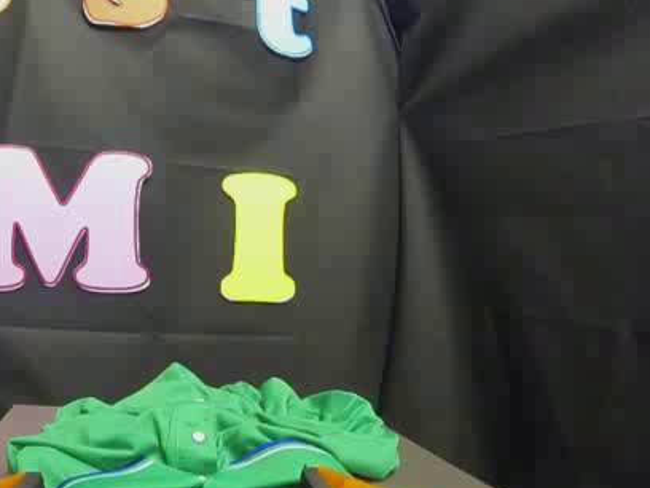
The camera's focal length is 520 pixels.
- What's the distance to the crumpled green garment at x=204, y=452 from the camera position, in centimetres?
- Estimated at 31.6 cm.
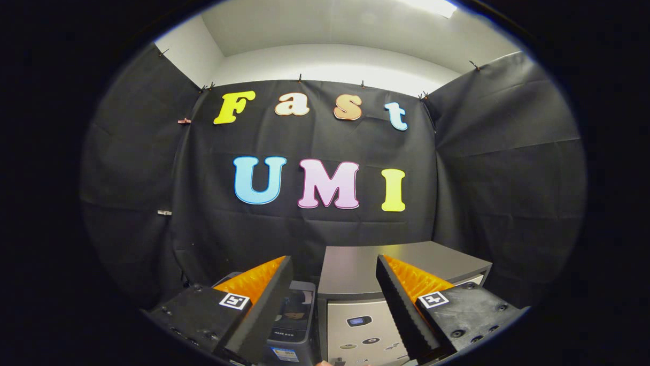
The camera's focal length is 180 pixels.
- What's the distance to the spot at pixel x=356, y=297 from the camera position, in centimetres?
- Estimated at 22.5 cm.
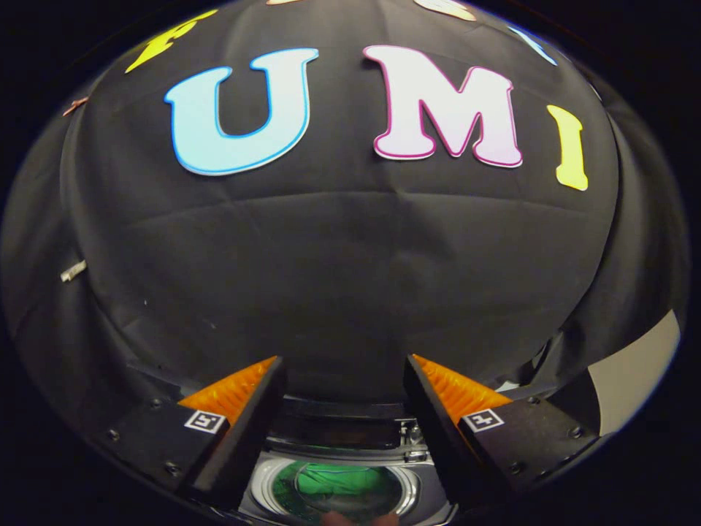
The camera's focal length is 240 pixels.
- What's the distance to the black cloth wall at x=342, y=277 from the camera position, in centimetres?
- Estimated at 52.5 cm.
